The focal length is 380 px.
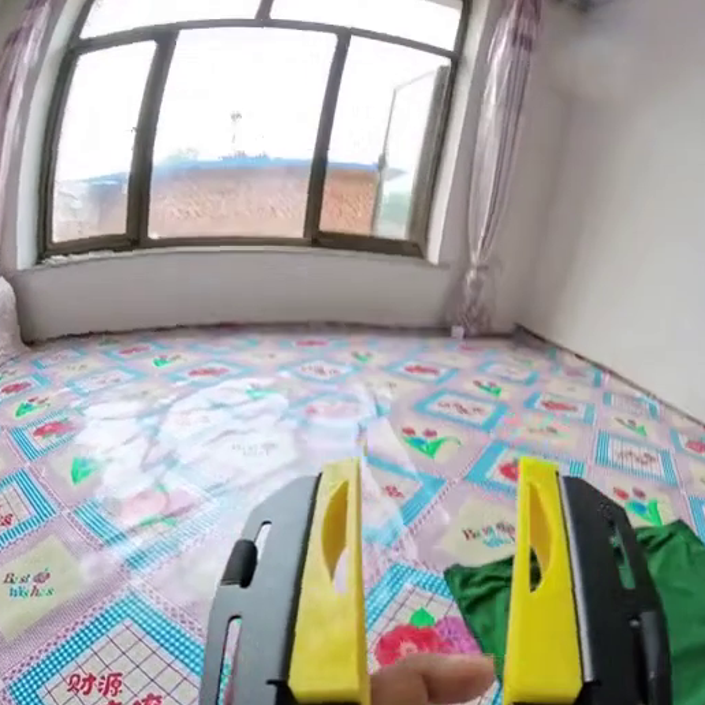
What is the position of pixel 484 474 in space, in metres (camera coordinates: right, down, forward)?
(0.423, 0.385, 1.141)

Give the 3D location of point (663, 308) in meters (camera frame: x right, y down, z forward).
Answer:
(1.654, -0.365, 1.687)

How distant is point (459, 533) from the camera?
0.872 metres

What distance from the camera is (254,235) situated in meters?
2.508

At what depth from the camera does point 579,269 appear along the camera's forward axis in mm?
2256

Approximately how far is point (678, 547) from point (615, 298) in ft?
5.534

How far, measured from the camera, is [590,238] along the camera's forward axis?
216.5 centimetres

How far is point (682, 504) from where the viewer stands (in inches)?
36.46

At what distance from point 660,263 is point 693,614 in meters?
1.894

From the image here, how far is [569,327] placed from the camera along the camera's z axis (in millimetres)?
2345

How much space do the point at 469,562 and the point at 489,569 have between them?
0.180ft

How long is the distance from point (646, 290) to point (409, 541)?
1.985m

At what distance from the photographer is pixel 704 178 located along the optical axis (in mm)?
1422

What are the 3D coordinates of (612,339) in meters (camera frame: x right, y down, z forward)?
(1.545, -0.166, 2.004)

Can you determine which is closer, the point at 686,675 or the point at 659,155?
the point at 686,675

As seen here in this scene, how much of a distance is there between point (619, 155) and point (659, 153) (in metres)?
0.284

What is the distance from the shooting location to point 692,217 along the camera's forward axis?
1.508 meters

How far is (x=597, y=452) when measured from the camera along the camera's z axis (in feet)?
4.199

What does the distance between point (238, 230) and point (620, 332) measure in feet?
8.010
